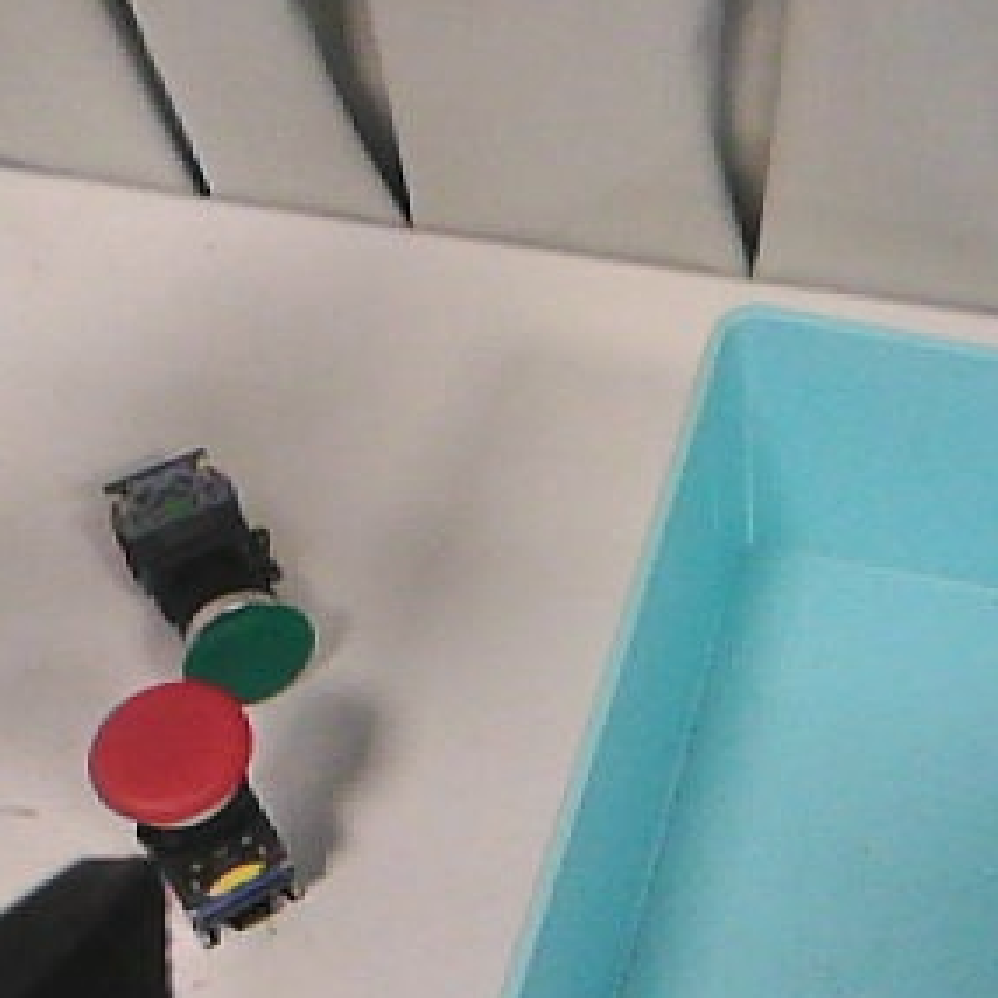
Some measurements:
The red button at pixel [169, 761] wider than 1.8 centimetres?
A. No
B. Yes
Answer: B
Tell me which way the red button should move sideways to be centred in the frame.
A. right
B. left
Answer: A
